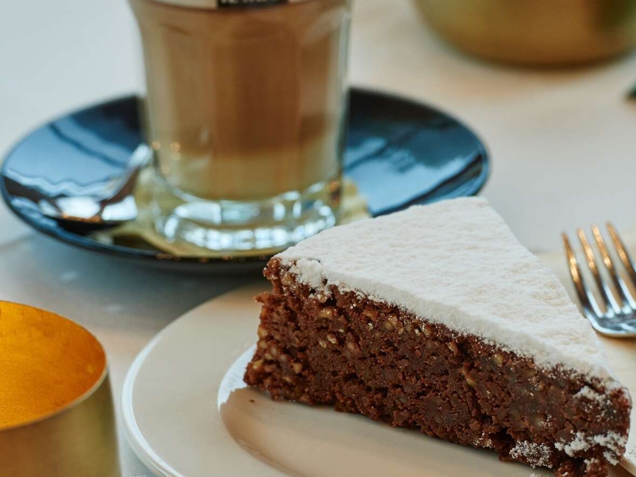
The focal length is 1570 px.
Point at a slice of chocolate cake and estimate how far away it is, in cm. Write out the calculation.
Location: (444, 337)
Edges: (266, 272), (627, 409)
Apparent span = √((627 − 266)² + (409 − 272)²) = 386 px
Physical span ≈ 11.3 cm
Distance from the camera = focal length × physical span / apparent span = 1570 × 11.3 / 386 = 46.0 cm
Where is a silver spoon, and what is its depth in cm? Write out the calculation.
Location: (101, 202)
Edges: (56, 220), (150, 158)
Apparent span = √((150 − 56)² + (220 − 158)²) = 113 px
Physical span ≈ 4.0 cm
Distance from the camera = focal length × physical span / apparent span = 1570 × 4.0 / 113 = 55.6 cm
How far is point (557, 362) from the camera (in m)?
0.429
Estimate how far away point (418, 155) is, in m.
0.597
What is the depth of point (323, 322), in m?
0.472
